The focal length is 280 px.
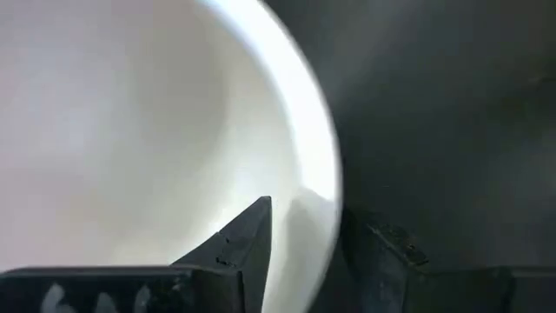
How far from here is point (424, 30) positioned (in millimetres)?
148

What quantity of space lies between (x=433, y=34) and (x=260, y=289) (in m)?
0.152

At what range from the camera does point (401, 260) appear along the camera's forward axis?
6.1 centimetres

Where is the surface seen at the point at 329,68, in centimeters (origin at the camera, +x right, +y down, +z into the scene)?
(2.6, -4.8, 14.7)

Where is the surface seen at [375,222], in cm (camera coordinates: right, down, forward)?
(2.8, 1.8, 8.1)

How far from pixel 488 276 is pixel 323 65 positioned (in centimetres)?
12.6

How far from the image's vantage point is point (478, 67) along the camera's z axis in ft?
0.506

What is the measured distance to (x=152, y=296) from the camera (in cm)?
3.6

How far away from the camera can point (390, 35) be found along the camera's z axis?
0.147m

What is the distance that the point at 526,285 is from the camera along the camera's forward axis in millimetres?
35

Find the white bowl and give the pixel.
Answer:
[130,113]

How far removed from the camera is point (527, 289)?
0.116 feet

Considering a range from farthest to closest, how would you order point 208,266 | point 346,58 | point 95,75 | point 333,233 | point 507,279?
point 346,58
point 95,75
point 333,233
point 208,266
point 507,279

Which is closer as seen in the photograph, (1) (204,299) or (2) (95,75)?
(1) (204,299)

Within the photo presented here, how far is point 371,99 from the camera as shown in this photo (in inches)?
6.02

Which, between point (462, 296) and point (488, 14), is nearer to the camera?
point (462, 296)

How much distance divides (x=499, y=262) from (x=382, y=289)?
0.156m
